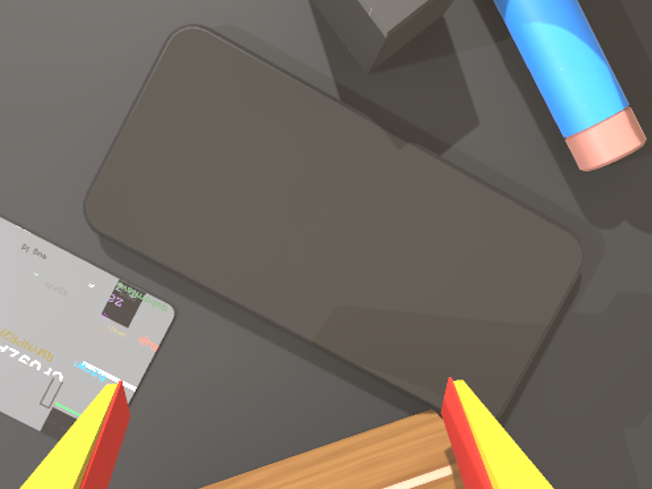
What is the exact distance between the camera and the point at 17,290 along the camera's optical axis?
6.08 inches

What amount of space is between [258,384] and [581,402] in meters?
0.106

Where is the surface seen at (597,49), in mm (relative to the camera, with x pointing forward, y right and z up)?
(152, 76, 55)

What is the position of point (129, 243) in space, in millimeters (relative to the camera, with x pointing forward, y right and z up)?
(150, -58, 0)

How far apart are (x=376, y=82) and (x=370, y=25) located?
28 mm

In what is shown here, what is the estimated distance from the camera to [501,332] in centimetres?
16.0

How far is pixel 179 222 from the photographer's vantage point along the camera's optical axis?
0.151m

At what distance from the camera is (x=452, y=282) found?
159mm

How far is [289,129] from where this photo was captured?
15.4cm

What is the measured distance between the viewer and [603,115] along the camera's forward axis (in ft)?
0.498

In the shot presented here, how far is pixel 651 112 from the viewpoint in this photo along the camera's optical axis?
17.2 centimetres

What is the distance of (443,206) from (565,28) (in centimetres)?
5.8

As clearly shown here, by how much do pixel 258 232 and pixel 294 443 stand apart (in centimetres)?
6.9

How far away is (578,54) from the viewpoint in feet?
0.494

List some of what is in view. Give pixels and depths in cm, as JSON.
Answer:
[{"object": "phone", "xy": [329, 224], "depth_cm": 15.5}, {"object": "marker", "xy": [561, 56], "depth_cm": 15.2}, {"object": "card", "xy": [11, 314], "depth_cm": 15.4}]
